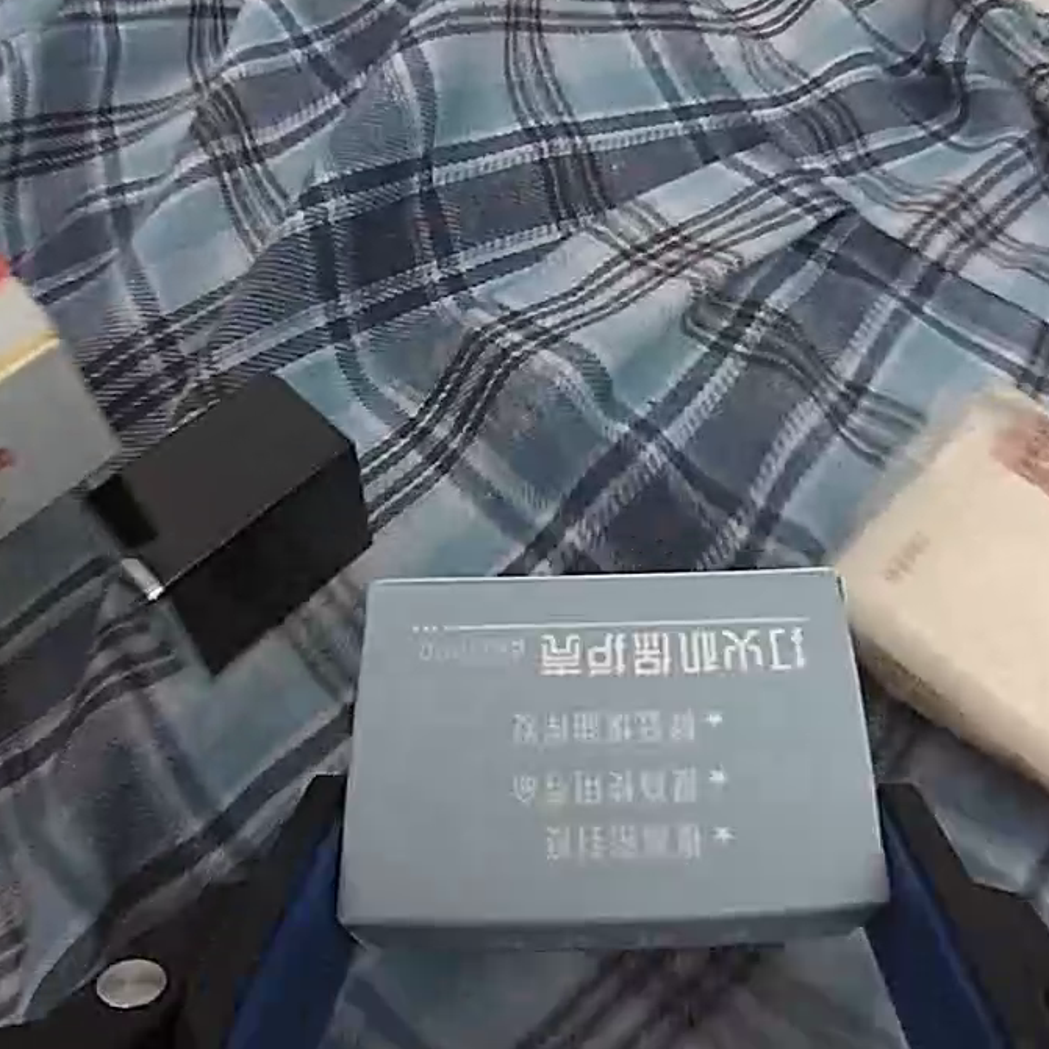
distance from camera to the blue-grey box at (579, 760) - 4.3 inches
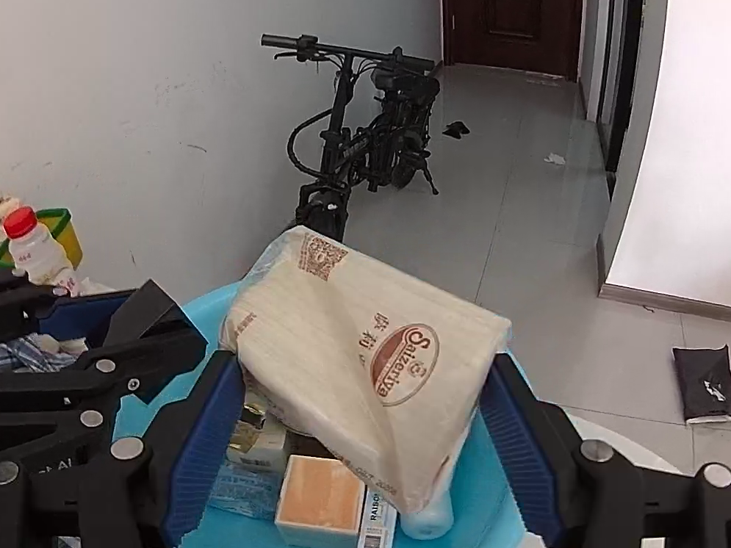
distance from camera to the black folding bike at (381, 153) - 68.2 inches
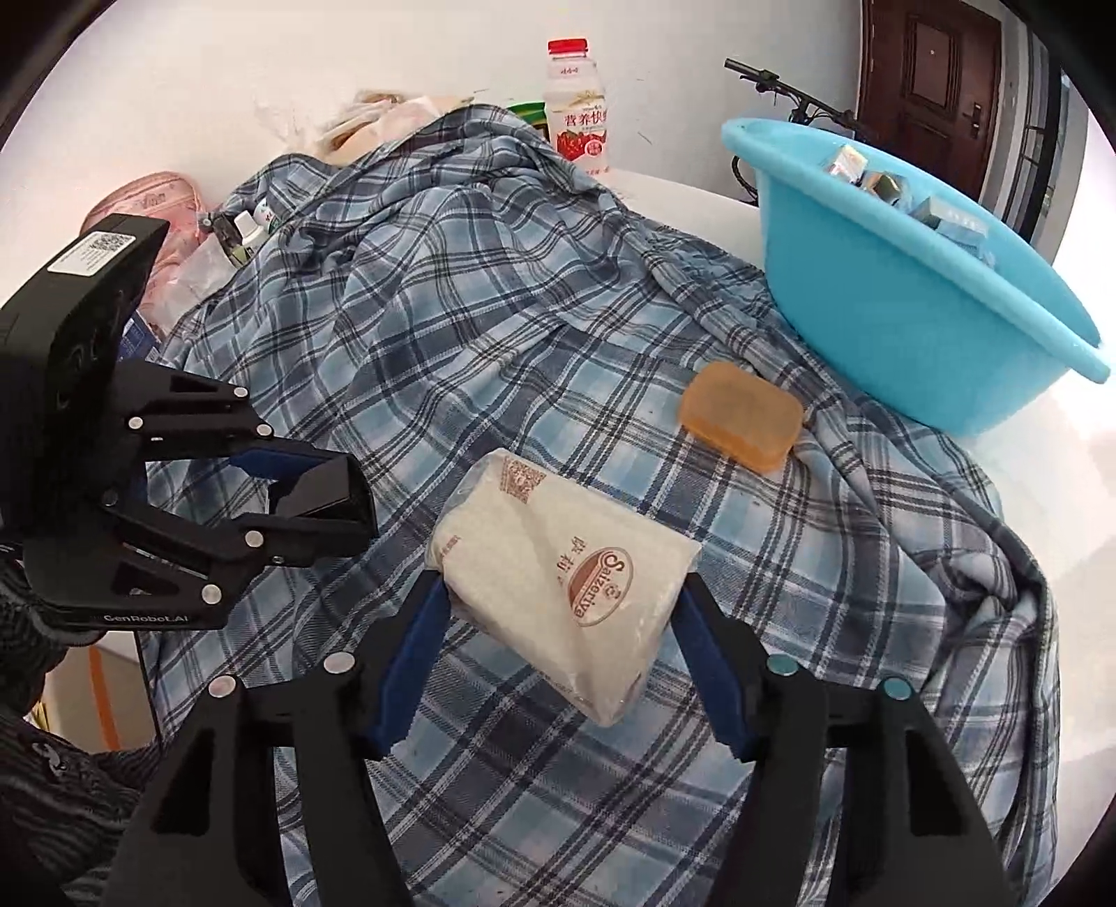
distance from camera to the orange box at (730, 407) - 7.7 inches
